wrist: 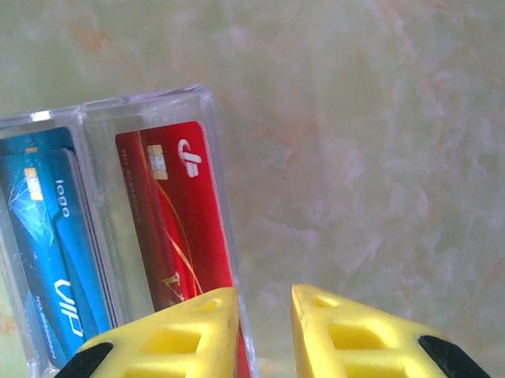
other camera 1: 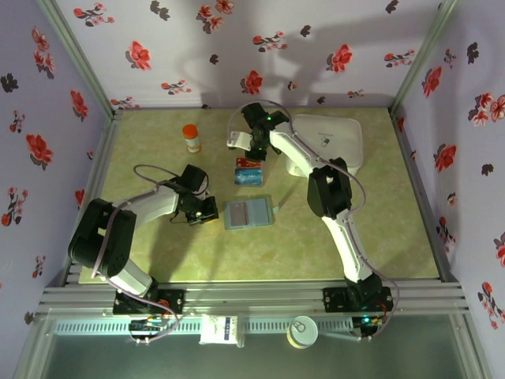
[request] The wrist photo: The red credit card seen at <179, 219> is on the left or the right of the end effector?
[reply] left
